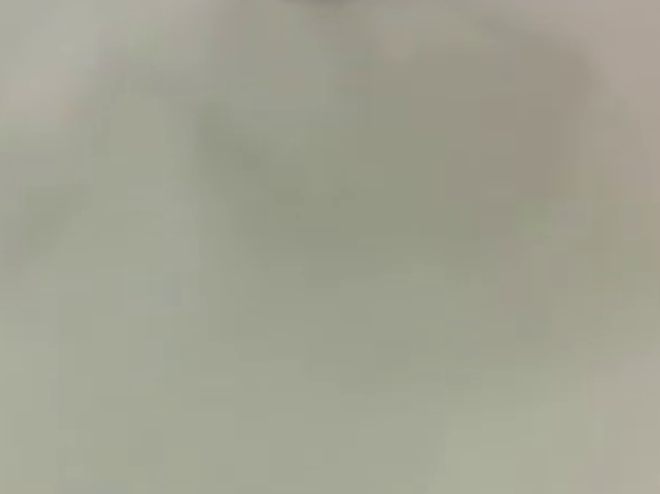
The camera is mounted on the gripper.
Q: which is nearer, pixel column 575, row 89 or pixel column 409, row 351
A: Pixel column 409, row 351
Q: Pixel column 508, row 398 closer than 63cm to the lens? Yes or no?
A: Yes
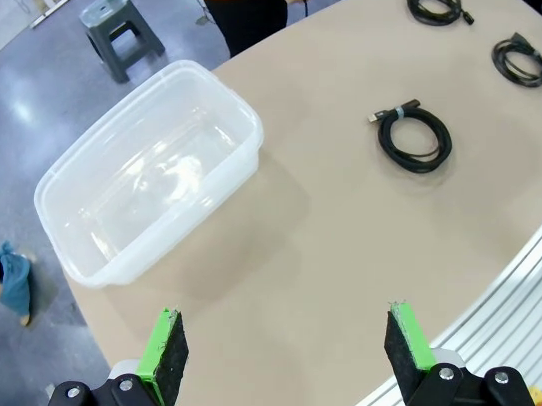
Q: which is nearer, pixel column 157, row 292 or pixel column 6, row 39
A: Pixel column 157, row 292
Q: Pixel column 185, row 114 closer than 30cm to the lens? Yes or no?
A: No
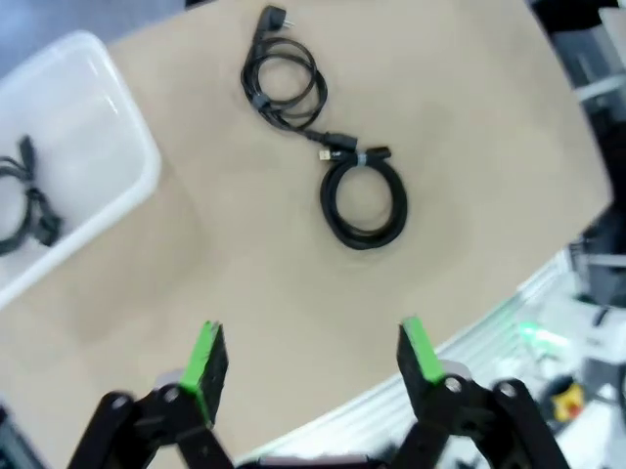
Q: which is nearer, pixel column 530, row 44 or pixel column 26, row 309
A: Pixel column 26, row 309
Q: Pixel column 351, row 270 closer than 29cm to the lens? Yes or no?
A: No
